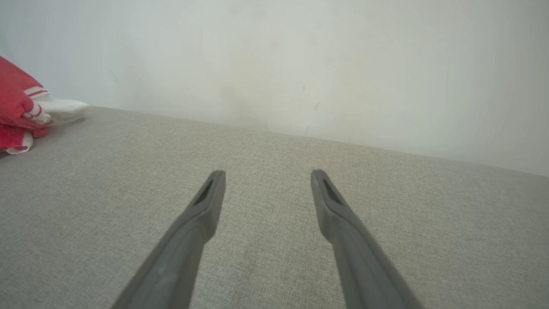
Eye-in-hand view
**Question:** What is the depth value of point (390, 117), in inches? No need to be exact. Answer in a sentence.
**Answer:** That's 16 inches.

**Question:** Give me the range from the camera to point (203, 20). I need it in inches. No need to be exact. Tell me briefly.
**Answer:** Somewhere near 17 inches.

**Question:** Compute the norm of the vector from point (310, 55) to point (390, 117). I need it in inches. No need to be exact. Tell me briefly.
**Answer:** Straight line: 8 inches.

